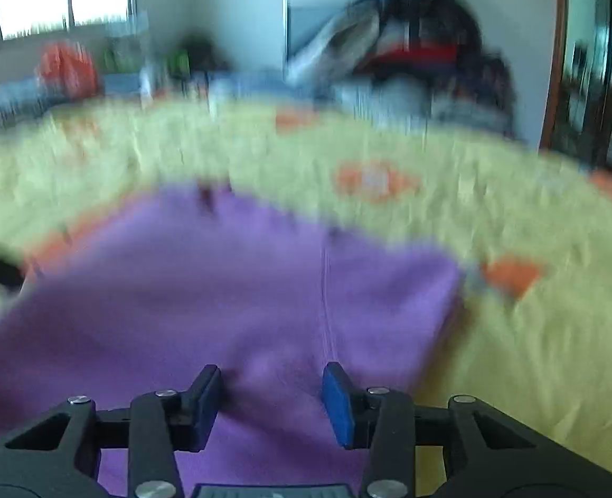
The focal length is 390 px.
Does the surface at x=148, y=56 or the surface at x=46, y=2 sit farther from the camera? the surface at x=148, y=56
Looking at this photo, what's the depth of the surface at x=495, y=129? It's 1.83 m away.
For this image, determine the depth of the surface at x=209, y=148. About 0.54 m from the camera.
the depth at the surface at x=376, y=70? It's 1.87 m away.
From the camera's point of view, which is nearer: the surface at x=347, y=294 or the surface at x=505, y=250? That would be the surface at x=347, y=294.
